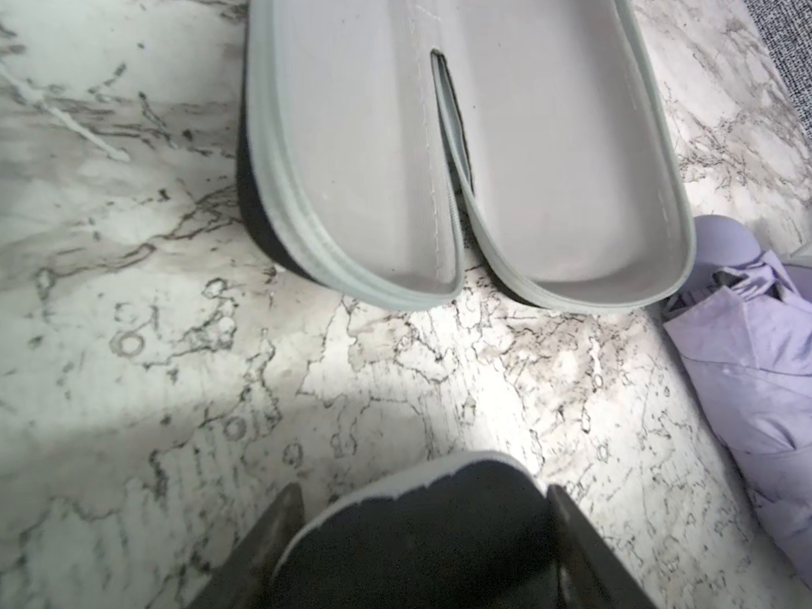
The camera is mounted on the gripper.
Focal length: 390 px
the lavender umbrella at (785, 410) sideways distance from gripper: Right 6.2 inches.
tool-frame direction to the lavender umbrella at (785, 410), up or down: Down.
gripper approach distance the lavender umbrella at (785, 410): 2.4 inches.
